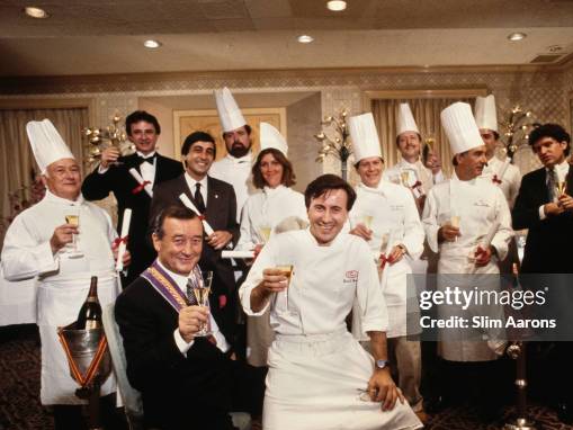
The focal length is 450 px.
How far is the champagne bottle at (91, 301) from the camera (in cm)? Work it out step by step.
Endpoints: (92, 276), (94, 328)
True size ≈ 24.0 cm
Size in the image = √((94 − 92)² + (328 − 276)²) = 52 px
Depth = focal length × true size ÷ size in the image = 450 × 24.0 ÷ 52 = 207.7 cm
